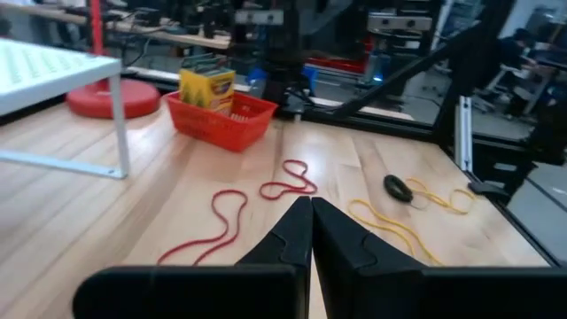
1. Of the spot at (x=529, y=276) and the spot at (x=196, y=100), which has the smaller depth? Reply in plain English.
Looks like the spot at (x=529, y=276).
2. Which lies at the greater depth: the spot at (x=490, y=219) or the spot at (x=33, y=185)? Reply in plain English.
Looks like the spot at (x=490, y=219).
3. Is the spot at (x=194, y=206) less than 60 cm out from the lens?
yes
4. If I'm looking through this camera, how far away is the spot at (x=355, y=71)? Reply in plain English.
Maybe 349.2 cm.
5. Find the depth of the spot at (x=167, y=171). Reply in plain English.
37.2 cm or so.
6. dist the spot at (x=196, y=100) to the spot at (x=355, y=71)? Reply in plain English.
The distance is about 335.7 cm.
